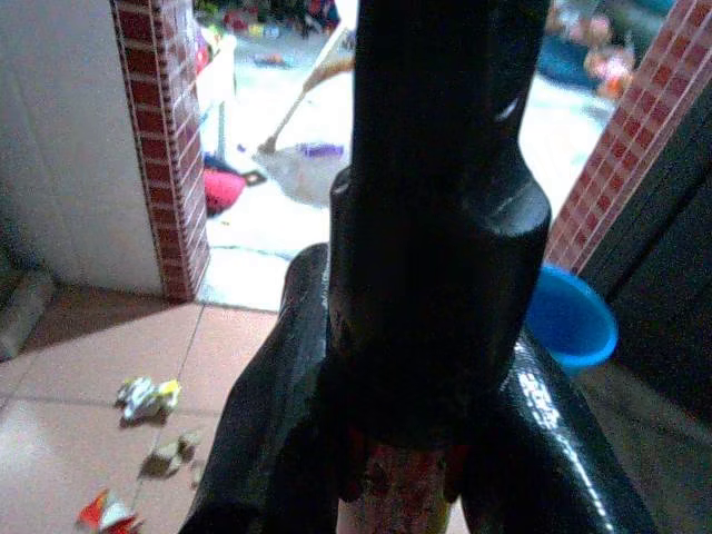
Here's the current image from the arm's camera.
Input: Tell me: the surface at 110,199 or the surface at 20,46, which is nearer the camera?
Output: The surface at 20,46.
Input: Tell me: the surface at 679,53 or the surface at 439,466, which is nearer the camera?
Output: The surface at 439,466.
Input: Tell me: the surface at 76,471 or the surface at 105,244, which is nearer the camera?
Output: The surface at 76,471.
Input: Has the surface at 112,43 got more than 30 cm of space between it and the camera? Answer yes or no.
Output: Yes.
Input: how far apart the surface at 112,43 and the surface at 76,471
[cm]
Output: 69.2 cm.
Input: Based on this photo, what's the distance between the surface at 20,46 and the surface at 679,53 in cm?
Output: 110.2 cm.
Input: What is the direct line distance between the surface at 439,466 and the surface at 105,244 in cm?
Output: 104.2 cm.
